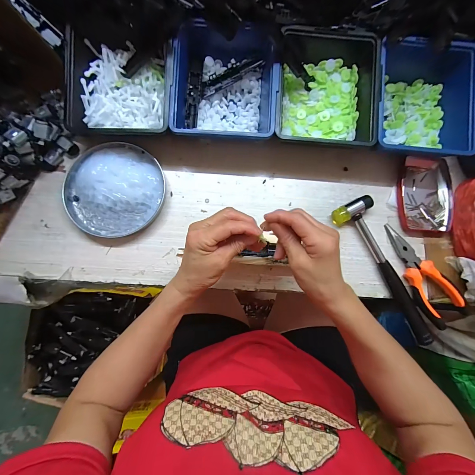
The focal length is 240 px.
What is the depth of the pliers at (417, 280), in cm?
36.3
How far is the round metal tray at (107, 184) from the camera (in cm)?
36.2
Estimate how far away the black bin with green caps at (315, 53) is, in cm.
35.9
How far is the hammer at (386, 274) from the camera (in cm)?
36.2
